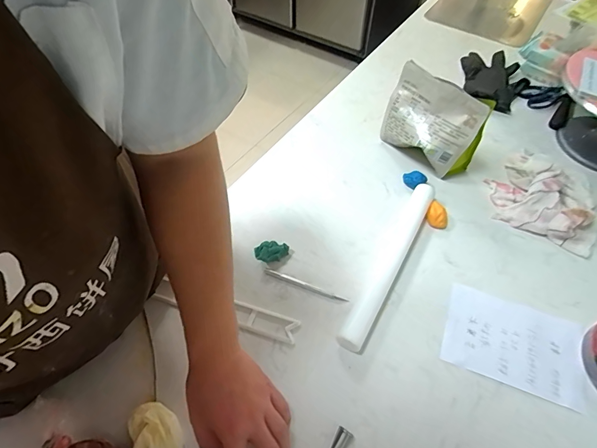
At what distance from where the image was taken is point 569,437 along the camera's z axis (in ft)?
1.486

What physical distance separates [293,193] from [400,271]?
23.7 centimetres

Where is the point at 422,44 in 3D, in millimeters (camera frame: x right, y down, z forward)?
(377, -546, 1101)

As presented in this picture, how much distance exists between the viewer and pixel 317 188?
0.692m

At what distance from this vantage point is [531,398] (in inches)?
18.64

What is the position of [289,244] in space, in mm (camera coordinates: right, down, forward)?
(-15, 33, 606)

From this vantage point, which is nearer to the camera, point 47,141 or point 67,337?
point 47,141

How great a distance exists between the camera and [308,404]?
46.6cm

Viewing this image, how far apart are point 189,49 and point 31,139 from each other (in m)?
0.109

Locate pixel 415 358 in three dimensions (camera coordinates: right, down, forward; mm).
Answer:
(162, 186, 502)

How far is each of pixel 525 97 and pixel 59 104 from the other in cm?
97.0

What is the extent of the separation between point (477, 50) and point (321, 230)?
0.815 meters

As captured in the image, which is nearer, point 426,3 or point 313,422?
point 313,422

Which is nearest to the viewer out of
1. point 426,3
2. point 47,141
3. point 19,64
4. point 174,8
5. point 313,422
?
point 19,64

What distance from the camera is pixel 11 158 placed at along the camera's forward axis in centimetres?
17.8

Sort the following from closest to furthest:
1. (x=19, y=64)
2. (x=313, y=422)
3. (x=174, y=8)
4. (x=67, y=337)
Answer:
(x=19, y=64) < (x=174, y=8) < (x=67, y=337) < (x=313, y=422)

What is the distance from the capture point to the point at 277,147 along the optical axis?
734 mm

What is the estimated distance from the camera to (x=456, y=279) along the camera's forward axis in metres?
0.576

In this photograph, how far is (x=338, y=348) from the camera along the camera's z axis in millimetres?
508

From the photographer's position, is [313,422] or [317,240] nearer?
[313,422]

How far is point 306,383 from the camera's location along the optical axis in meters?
0.480

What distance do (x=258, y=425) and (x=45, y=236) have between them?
29.3cm

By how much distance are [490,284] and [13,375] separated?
59.7 cm
